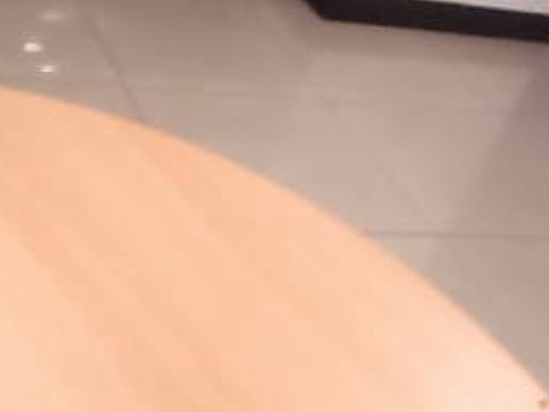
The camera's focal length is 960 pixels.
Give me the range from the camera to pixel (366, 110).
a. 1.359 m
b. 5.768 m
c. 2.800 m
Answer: c.
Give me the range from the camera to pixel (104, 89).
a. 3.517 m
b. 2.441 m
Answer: b.
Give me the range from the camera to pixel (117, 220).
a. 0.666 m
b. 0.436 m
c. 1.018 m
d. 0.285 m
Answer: a.
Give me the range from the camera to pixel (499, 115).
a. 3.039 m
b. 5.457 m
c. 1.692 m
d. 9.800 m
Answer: a.
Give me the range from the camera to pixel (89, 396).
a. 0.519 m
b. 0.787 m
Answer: a.
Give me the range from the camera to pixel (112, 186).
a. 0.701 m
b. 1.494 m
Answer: a.
